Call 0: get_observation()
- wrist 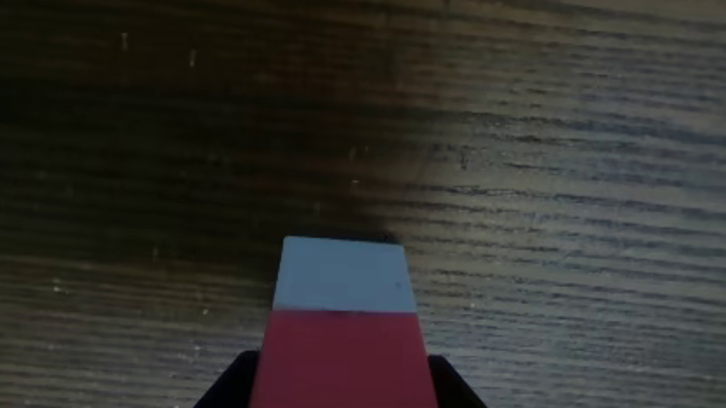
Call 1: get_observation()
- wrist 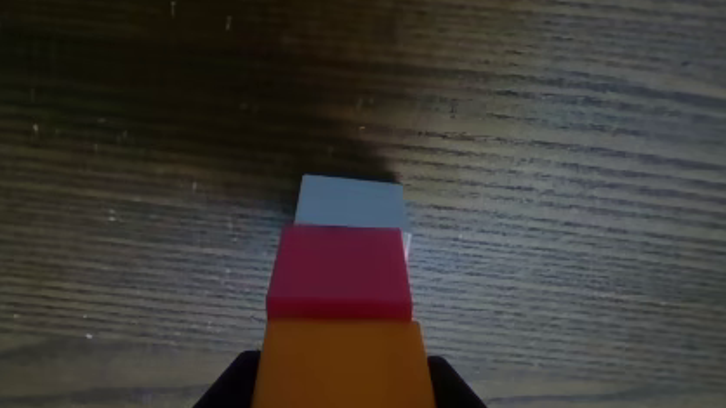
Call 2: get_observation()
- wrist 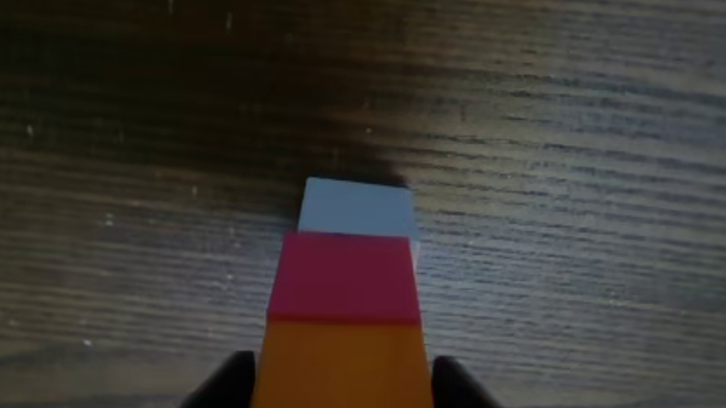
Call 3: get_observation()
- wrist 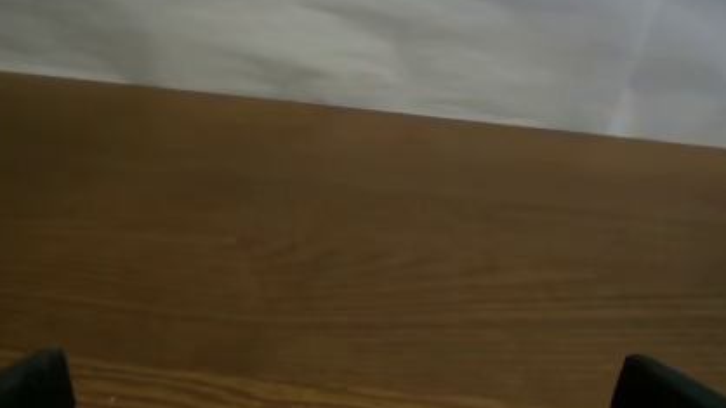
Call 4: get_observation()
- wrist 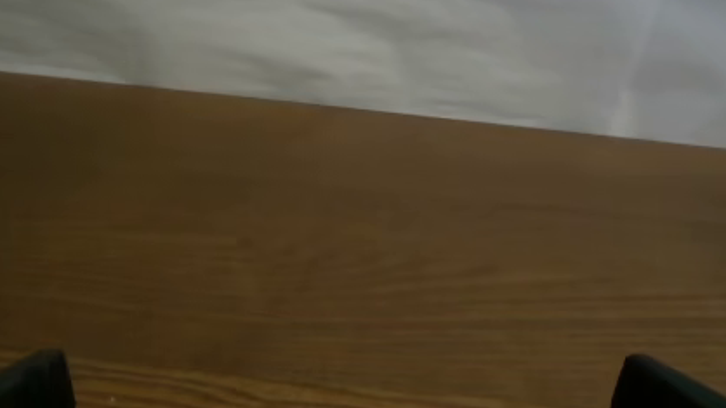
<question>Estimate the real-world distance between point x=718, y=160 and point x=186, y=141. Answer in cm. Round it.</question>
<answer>I'd say 55 centimetres.</answer>
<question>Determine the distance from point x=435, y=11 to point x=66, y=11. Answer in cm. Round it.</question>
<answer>roughly 40 centimetres</answer>
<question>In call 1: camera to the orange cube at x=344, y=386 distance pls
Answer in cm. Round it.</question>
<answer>It's roughly 8 centimetres from the lens.</answer>
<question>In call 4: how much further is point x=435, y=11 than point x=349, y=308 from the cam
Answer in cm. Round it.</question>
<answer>That's about 21 centimetres.</answer>
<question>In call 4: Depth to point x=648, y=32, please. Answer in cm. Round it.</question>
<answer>About 58 centimetres from the camera.</answer>
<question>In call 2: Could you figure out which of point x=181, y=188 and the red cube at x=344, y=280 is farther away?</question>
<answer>point x=181, y=188</answer>
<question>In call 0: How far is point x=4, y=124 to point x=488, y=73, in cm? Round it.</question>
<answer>Looks like 10 centimetres.</answer>
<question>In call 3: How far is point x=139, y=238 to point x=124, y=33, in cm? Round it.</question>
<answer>Estimated: 31 centimetres.</answer>
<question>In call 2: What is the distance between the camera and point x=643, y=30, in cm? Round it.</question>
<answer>Roughly 13 centimetres from the viewpoint.</answer>
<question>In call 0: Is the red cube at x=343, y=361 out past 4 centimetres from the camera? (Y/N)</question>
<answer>Y.</answer>
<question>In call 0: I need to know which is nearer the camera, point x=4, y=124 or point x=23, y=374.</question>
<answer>Point x=4, y=124 is in front.</answer>
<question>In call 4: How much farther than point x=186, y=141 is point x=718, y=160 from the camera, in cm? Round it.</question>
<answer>by 9 centimetres</answer>
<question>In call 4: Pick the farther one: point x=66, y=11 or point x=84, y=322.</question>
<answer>The farther one is point x=66, y=11.</answer>
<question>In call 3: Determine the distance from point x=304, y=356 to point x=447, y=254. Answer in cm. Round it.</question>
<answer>~14 centimetres</answer>
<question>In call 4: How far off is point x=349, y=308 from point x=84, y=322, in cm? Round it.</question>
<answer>About 16 centimetres.</answer>
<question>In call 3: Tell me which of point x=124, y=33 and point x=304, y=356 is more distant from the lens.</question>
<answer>Point x=124, y=33, it's more distant.</answer>
